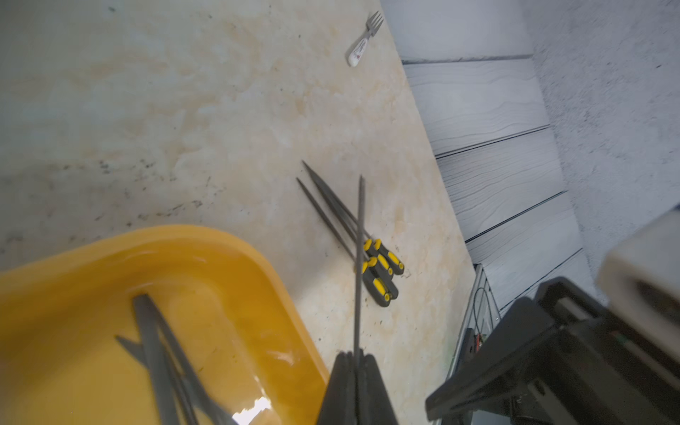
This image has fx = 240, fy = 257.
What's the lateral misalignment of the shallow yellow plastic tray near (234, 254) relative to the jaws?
About 58 millimeters to the left.
